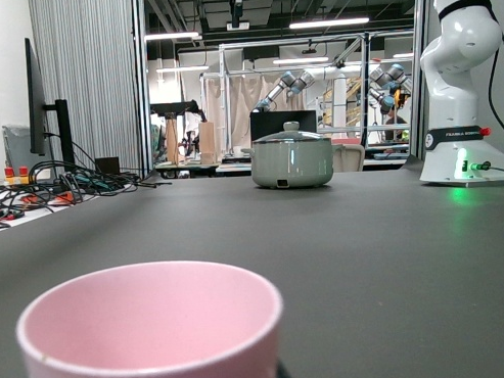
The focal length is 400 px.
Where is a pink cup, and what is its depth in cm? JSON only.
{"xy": [149, 359], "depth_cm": 14.0}
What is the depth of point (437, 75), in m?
1.01
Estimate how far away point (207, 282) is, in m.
0.14
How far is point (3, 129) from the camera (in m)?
2.50
